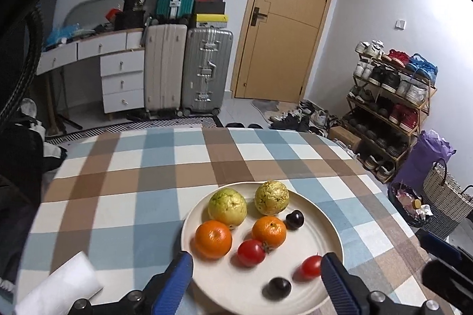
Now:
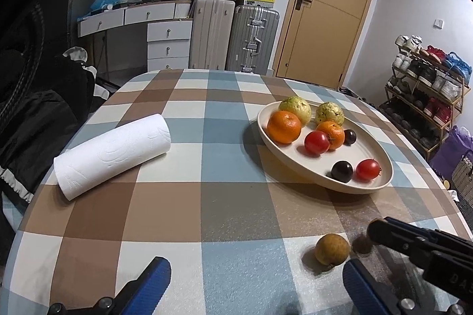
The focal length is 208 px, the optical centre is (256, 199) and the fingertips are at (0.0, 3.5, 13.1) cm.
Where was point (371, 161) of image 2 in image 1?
[316, 259]
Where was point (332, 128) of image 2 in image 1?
[269, 229]
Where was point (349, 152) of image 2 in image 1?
[296, 241]
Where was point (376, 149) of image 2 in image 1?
[327, 227]
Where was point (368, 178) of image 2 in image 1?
[313, 277]
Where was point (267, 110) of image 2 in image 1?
[197, 208]
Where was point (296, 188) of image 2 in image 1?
out of view
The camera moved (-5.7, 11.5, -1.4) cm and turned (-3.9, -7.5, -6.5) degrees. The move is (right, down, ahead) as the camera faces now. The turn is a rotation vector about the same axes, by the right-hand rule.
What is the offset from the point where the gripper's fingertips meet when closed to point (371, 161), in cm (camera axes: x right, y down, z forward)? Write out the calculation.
Match in image 1: (316, 259)
Lens distortion: too large to triangulate
Estimated depth ≈ 22.9 cm
Right of the camera ≈ 14.5 cm
Down from the camera ≈ -4.8 cm
From the fingertips = (right, down, depth) - fingertips = (14.5, -4.8, 22.9) - (0.0, 3.5, 13.1) = (14.5, -8.3, 9.8) cm
Between the fingers? no
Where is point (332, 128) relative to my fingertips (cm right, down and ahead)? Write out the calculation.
Match in image 1: (269, 229)
Lens distortion: too large to triangulate
Estimated depth ≈ 25.0 cm
Right of the camera ≈ 10.0 cm
Down from the camera ≈ -9.5 cm
From the fingertips = (right, down, depth) - fingertips = (10.0, -9.5, 25.0) - (0.0, 3.5, 13.1) = (10.0, -13.0, 11.9) cm
Between the fingers? no
